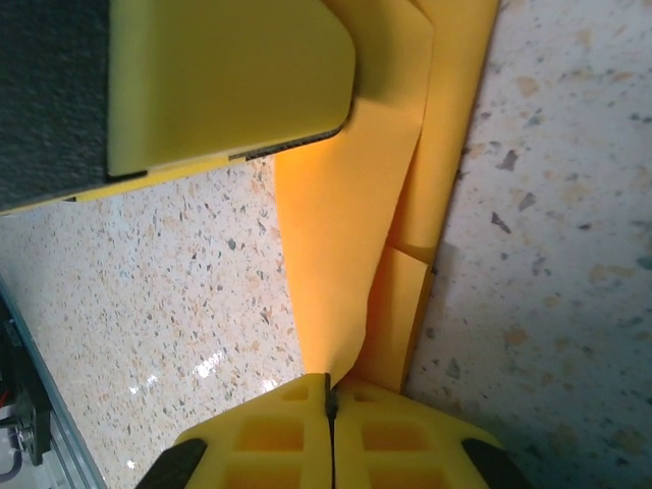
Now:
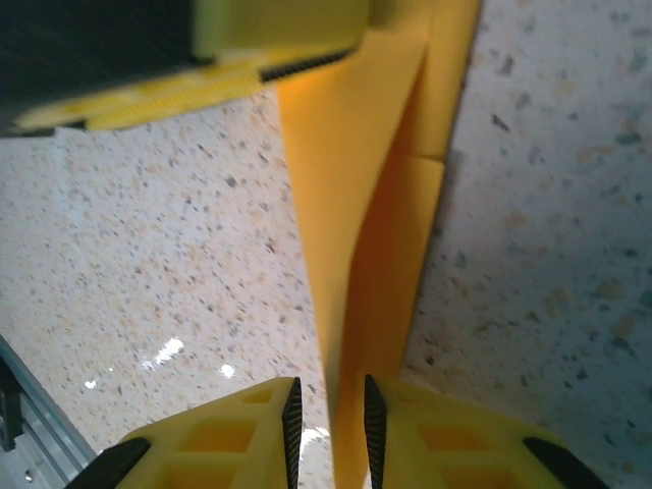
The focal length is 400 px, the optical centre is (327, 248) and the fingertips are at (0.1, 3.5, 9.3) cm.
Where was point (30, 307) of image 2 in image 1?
[62, 332]
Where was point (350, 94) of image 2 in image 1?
[344, 169]
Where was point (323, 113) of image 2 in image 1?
[316, 188]
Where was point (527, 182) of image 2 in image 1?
[530, 296]
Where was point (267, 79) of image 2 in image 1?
[248, 159]
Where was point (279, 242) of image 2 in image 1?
[273, 314]
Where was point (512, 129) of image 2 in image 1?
[514, 232]
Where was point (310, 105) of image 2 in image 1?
[303, 178]
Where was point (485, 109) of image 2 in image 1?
[483, 205]
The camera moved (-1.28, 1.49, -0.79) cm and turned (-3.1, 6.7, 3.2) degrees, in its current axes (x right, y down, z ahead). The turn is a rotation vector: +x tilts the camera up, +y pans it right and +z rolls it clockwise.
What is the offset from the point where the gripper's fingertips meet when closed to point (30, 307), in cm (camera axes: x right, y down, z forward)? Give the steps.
Same point in image 1: (62, 332)
Lens distortion: small
With the camera's turn undone = (62, 332) rotated by (3.1, -6.7, -3.2) degrees = (-2, 333)
Disparity in x = -2 − 30 = -32 px
Pixels from centre = -2 − 327 = -329 px
Depth = (focal length × move right − pixels from centre × move ahead) ÷ disparity = (400 × (-1.28) − (-329) × (-0.79)) ÷ (-32) = (-512 − 259.91) ÷ (-32) = -771.91 ÷ (-32) = 24.1 cm
Right of the camera ≈ -18.2 cm
Down from the camera ≈ 3.6 cm
From the fingertips = (right, down, depth) − fingertips = (-18.2, 3.6, 24.1) − (0.1, 3.5, 9.3) = (-18.3, 0.1, 14.8) cm
Between the fingers? no
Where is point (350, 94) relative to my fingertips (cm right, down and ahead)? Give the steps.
Same point in image 1: (344, 169)
Lens distortion: small
With the camera's turn undone = (344, 169) rotated by (3.1, -6.7, -3.2) degrees = (292, 146)
Disparity in x = 292 − 350 = -58 px
Pixels from centre = 292 − 327 = -35 px
Depth = (focal length × move right − pixels from centre × move ahead) ÷ disparity = (400 × (-1.28) − (-35) × (-0.79)) ÷ (-58) = (-512 − 27.65) ÷ (-58) = -539.65 ÷ (-58) = 9.3 cm
Right of the camera = (x − centre x) × depth ÷ focal length = (350 − 327) × 9.3 ÷ 400 = 0.5 cm
Down from the camera = (y − centre y) × depth ÷ focal length = (94 − 248) × 9.3 ÷ 400 = -3.6 cm
From the fingertips = (right, down, depth) − fingertips = (0.5, -3.6, 9.3) − (0.1, 3.5, 9.3) = (0.4, -7.1, 0.0) cm
Between the fingers? no
